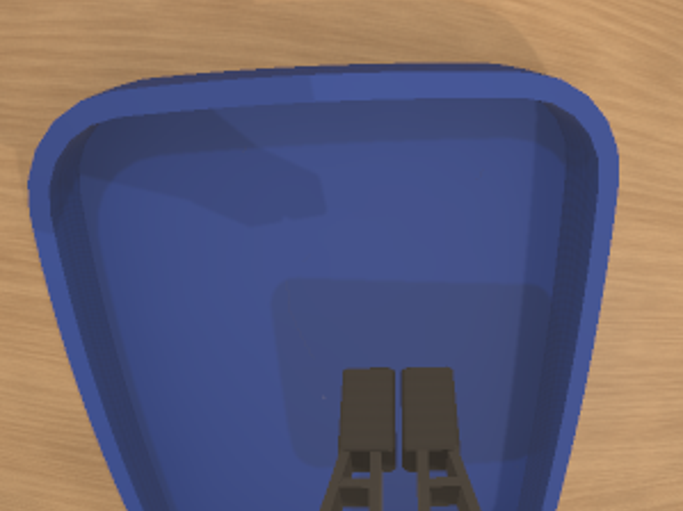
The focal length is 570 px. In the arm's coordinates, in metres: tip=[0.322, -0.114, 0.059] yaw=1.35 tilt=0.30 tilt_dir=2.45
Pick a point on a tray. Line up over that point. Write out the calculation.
Tray: pixel (314, 279)
Going straight down, the gripper lands at: (375, 290)
Gap right in the picture: about -0.013 m
Gap up in the picture: about 0.004 m
Picture right, in the arm's axes = (cos(yaw), sin(yaw)) = (cos(1.35), sin(1.35)) = (0.219, 0.976)
Picture up, in the arm's axes = (-sin(yaw), cos(yaw)) = (-0.976, 0.219)
Move = gap right * picture right + gap up * picture up = -0.013 * (0.219, 0.976) + 0.004 * (-0.976, 0.219) = (-0.007, -0.012) m
New position = tip + move = (0.322, -0.114) + (-0.007, -0.012) = (0.315, -0.126) m
Length of the move = sqrt((-0.007)^2 + (-0.012)^2) = 0.014 m
Already lined up (within 0.02 m)? 0.014 < 0.02, so yes
